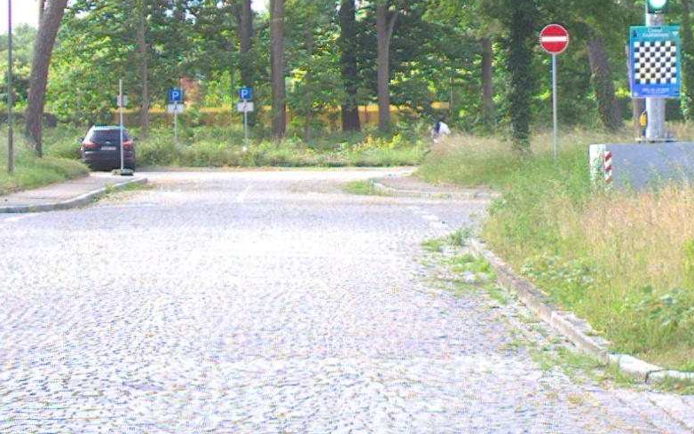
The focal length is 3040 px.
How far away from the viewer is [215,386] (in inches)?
659

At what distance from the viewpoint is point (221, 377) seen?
17275 millimetres

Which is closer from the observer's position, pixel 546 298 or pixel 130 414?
pixel 130 414

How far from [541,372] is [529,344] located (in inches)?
105

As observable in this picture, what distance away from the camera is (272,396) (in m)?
16.1

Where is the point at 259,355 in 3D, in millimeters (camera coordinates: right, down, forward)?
(-549, 860, 19043)

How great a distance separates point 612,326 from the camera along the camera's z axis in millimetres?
21743

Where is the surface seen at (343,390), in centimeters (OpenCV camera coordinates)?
(-2, 93, 1638)

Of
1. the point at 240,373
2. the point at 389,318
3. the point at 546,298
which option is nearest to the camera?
the point at 240,373

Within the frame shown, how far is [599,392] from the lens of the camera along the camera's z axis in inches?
672

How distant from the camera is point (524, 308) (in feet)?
84.1

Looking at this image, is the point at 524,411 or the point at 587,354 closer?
the point at 524,411

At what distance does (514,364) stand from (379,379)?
1.90 metres

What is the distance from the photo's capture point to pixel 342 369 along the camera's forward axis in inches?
704

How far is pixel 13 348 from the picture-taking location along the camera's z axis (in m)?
19.9

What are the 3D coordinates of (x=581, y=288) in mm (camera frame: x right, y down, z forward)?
(1935, 578, 25100)

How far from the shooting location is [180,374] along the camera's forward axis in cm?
1746

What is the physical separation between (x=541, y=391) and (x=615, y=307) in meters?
5.63

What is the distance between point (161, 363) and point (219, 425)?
3637 mm

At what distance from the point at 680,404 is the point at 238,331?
5.03m

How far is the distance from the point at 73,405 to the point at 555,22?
5203 centimetres

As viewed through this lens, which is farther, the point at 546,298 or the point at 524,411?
the point at 546,298

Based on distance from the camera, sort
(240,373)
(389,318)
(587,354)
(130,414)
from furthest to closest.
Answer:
1. (389,318)
2. (587,354)
3. (240,373)
4. (130,414)
